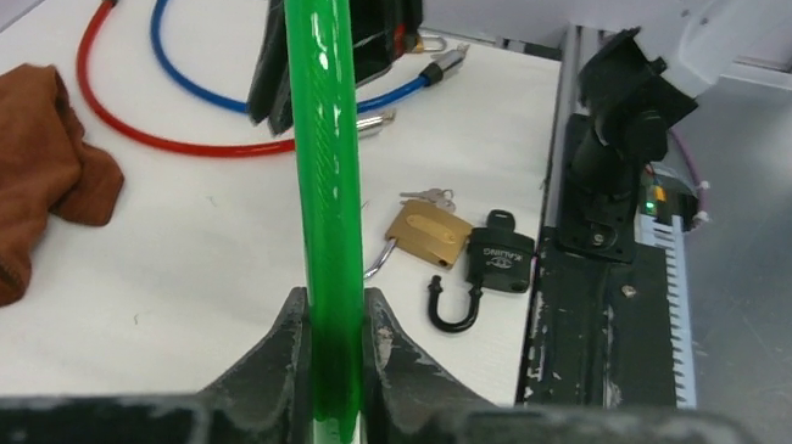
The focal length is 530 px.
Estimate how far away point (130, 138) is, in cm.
56.3
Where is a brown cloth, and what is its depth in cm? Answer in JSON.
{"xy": [28, 174], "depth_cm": 49.7}
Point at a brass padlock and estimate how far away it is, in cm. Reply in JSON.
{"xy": [430, 232], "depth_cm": 47.7}
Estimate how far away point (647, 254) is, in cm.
48.4
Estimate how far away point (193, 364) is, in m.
0.410
